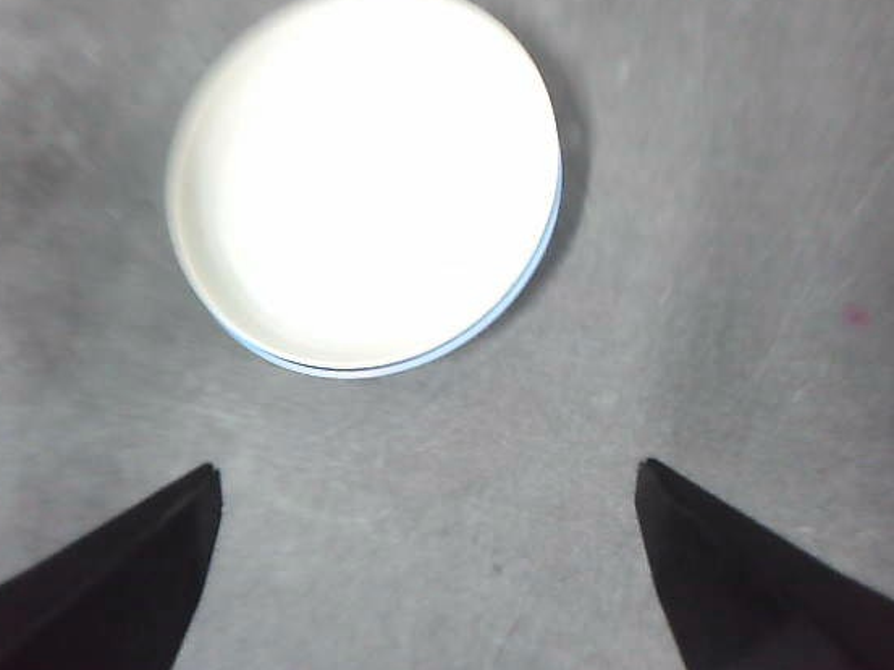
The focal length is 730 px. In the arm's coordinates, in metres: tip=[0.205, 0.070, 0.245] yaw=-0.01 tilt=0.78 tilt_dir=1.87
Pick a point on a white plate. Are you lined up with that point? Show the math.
White plate: pixel (367, 178)
Where the gripper would land, going straight down: (570, 552)
Error right in the picture ≈ -0.094 m
Error up in the picture ≈ 0.189 m
Picture right, in the arm's axes = (cos(yaw), sin(yaw)) = (cos(-0.01), sin(-0.01)) = (1.000, -0.010)
Picture up, in the arm's axes = (-sin(yaw), cos(yaw)) = (0.010, 1.000)
Move = error right × picture right + error up × picture up = -0.094 × (1.000, -0.010) + 0.189 × (0.010, 1.000) = (-0.092, 0.190) m
Target = tip + move = (0.205, 0.070) + (-0.092, 0.190) = (0.113, 0.260) m
Length of the move = √((-0.092)² + 0.190²) = 0.211 m
Lined up (within 0.02 m)? 0.211 ≥ 0.02, so no
